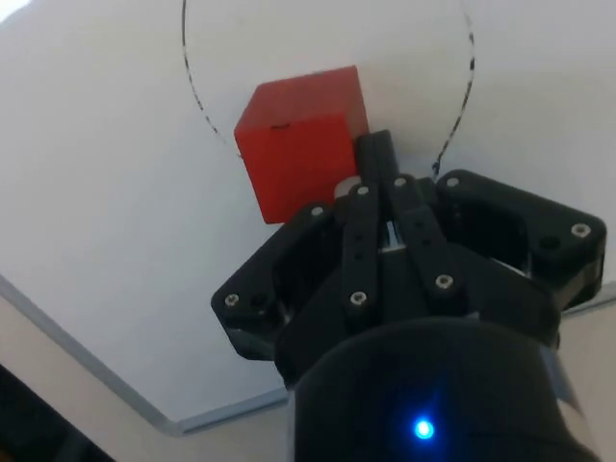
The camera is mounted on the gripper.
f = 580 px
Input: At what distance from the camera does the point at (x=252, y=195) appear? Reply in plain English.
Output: Looking through the camera, the point at (x=252, y=195) is about 32.1 centimeters away.
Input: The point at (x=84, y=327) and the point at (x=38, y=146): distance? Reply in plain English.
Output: Straight-line distance, the point at (x=84, y=327) to the point at (x=38, y=146): 14.9 centimeters.
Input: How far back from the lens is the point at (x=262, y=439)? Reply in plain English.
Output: The depth of the point at (x=262, y=439) is 48.0 centimeters.
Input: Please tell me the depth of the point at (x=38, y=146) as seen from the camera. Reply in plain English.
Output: From the viewpoint of this photo, the point at (x=38, y=146) is 32.1 centimeters away.
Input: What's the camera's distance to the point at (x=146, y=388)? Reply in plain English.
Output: The distance from the camera to the point at (x=146, y=388) is 45.5 centimeters.
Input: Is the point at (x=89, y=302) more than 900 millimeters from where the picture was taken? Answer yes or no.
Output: No.
